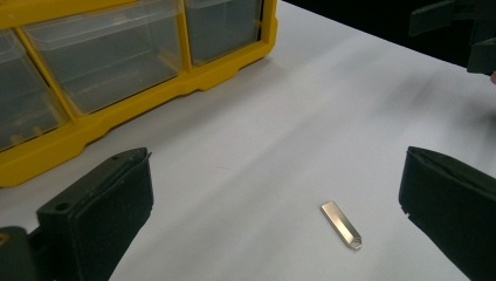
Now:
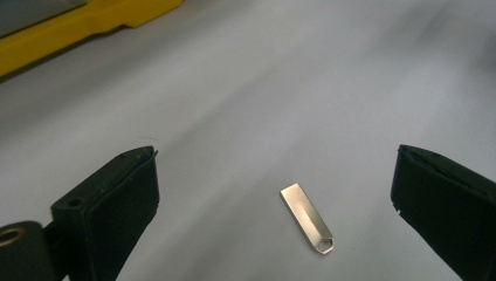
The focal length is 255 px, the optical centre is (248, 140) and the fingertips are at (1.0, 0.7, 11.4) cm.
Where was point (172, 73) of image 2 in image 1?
[234, 123]
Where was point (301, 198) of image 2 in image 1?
[336, 211]
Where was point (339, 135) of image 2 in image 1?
[359, 169]
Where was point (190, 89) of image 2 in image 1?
[248, 135]
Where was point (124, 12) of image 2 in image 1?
[200, 81]
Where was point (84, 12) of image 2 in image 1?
[176, 81]
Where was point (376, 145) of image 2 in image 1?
[387, 178]
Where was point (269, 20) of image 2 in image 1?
[299, 88]
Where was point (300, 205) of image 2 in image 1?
[336, 215]
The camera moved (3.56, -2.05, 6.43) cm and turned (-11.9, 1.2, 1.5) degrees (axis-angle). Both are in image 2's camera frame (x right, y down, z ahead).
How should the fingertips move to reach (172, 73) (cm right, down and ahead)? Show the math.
Same point in image 1: (234, 123)
Lens distortion: small
Without the rotation = (234, 123) rotated by (11.9, -1.2, -1.5) degrees = (227, 69)
Disparity in x = 227 - 172 = 55 px
Pixels from centre = 227 - 248 = -21 px
Depth = (focal length · move right - pixels from centre · move ahead) / disparity = (255 · 3.56 - (-21) · 6.43) / 55 = (907.8 - (-135.03)) / 55 = 1042.83 / 55 = 19.0 cm
Right of the camera = (x - centre x) · depth / focal length = (172 - 248) · 19.0 / 255 = -5.7 cm
Down from the camera = (y - centre y) · depth / focal length = (73 - 140) · 19.0 / 255 = -5.0 cm
From the fingertips = (right, down, depth) - fingertips = (-5.7, -5.0, 19.0) - (1.0, 0.7, 11.4) = (-6.7, -5.7, 7.6) cm
Is that point where the fingertips would close? no
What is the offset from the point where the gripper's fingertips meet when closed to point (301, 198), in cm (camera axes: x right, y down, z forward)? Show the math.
Same point in image 1: (336, 211)
Lens distortion: small
Without the rotation = (336, 211) rotated by (11.9, -1.2, -1.5) degrees = (328, 154)
Disparity in y = 154 - 198 = -44 px
Pixels from centre = 154 - 140 = 14 px
Depth = (focal length · move down - pixels from centre · move ahead) / disparity = (255 · (-2.05) - 14 · 6.43) / (-44) = (-522.75 - 90.02) / (-44) = -612.77 / (-44) = 13.9 cm
Right of the camera = (x - centre x) · depth / focal length = (301 - 248) · 13.9 / 255 = 2.9 cm
Down from the camera = (y - centre y) · depth / focal length = (198 - 140) · 13.9 / 255 = 3.2 cm
From the fingertips = (right, down, depth) - fingertips = (2.9, 3.2, 13.9) - (1.0, 0.7, 11.4) = (1.9, 2.5, 2.5) cm
Is that point where the fingertips would close? no
